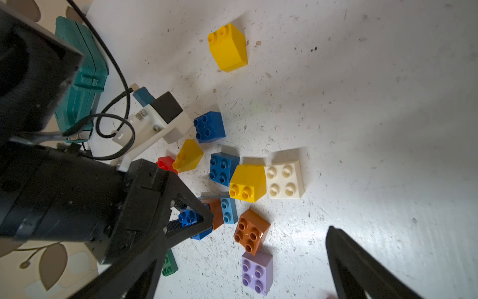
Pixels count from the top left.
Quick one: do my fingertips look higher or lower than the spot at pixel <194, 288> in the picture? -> Higher
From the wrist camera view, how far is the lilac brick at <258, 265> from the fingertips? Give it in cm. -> 11.5 centimetres
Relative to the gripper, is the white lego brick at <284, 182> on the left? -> No
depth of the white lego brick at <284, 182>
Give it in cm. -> 16.2 centimetres
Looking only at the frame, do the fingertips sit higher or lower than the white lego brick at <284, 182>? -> Lower
